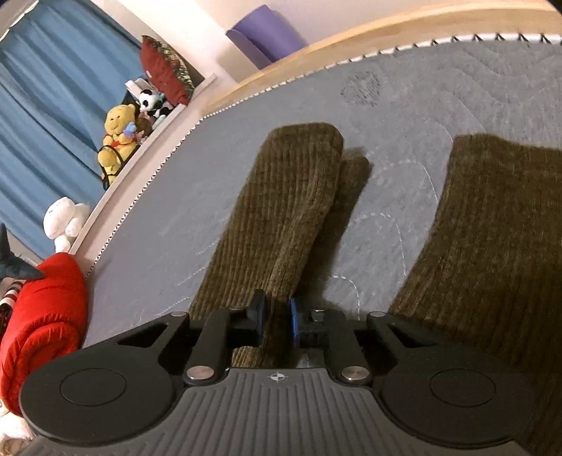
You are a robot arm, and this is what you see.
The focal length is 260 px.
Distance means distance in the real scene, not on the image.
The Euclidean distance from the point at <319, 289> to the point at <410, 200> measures 4 inches.
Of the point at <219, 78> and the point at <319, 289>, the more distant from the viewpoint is the point at <219, 78>.
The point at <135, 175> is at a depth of 40 inches.
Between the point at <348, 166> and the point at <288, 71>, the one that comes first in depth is the point at <348, 166>.
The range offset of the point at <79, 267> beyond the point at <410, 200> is 28 inches.
